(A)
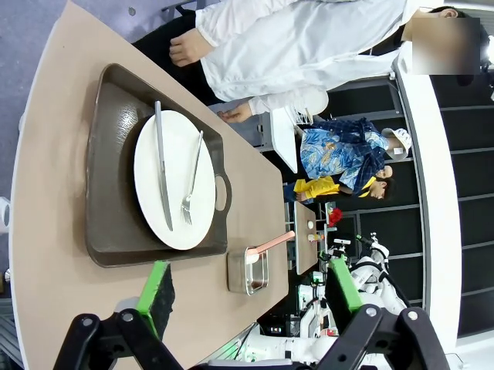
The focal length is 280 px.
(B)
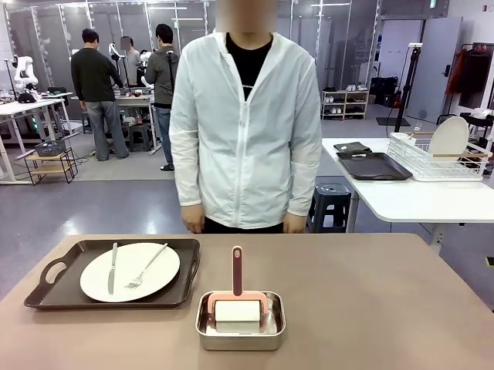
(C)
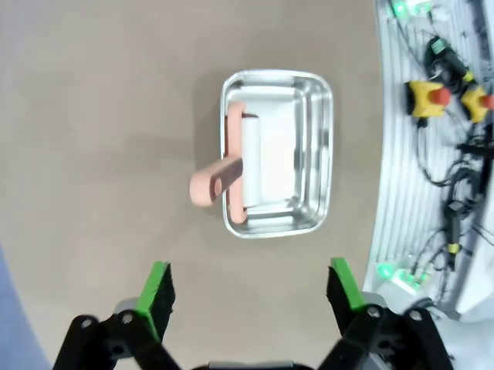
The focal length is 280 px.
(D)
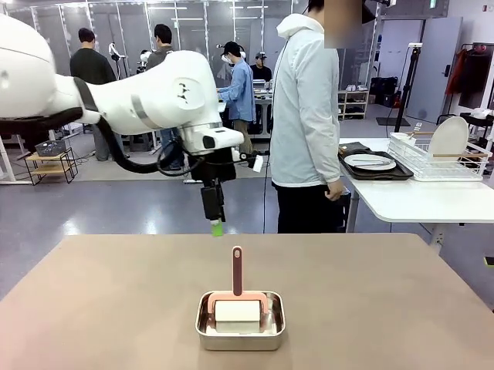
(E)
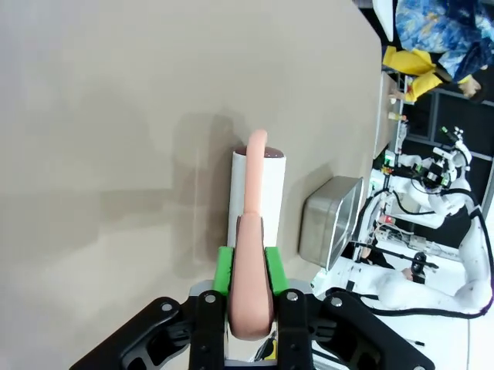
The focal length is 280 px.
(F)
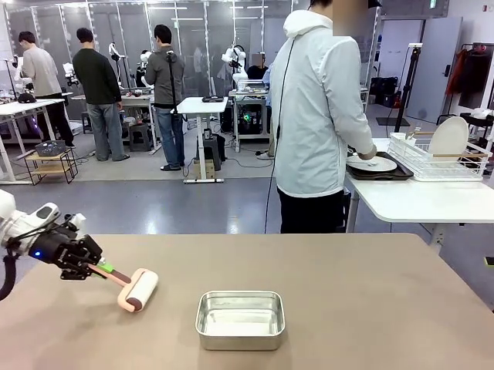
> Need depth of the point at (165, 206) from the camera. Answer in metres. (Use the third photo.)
Maybe 0.34 m.
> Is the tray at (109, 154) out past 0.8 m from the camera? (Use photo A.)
nope
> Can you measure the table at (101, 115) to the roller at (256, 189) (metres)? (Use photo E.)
~0.10 m
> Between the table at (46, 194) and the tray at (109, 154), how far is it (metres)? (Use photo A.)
Around 0.12 m, point to point.
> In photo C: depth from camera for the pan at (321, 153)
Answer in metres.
0.33 m or so.
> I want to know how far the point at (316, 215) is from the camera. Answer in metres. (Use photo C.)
About 0.34 m.
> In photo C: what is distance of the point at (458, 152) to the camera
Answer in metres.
Around 0.61 m.
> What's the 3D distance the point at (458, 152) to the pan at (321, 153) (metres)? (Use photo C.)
It's about 0.57 m.
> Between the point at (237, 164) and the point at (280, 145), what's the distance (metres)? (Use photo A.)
About 0.65 m, straight-line.
